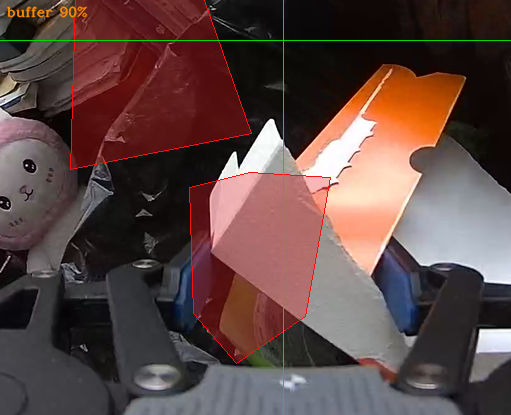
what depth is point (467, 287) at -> 8.4 centimetres.
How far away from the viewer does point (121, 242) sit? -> 24.6 centimetres.
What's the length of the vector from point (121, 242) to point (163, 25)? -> 27.7 centimetres.
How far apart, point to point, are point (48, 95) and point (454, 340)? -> 59.3 centimetres.
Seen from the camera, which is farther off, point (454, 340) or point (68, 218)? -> Point (68, 218).
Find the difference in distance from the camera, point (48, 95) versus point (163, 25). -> 11.5 centimetres.
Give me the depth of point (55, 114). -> 56.7 centimetres.
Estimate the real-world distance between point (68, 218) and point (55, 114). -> 13.9 centimetres.
